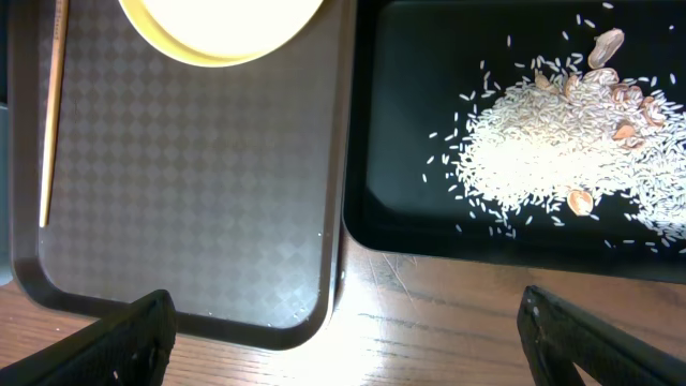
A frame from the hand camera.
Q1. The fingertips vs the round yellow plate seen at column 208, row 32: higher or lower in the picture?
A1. lower

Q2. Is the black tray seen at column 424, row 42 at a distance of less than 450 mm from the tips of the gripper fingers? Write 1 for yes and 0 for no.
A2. 1

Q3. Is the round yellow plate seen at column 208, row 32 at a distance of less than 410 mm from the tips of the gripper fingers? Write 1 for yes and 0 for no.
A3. 1

